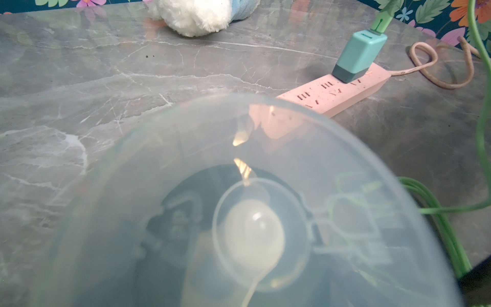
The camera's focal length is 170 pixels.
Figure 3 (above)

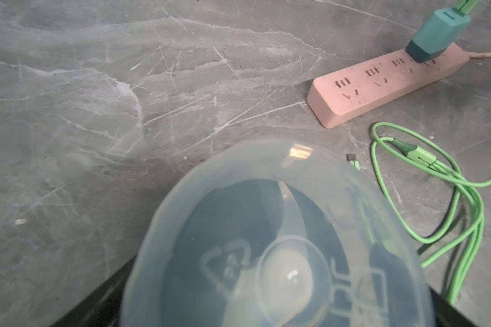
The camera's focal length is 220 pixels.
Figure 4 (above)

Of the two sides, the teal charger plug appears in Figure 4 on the right.
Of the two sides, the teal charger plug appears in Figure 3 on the right.
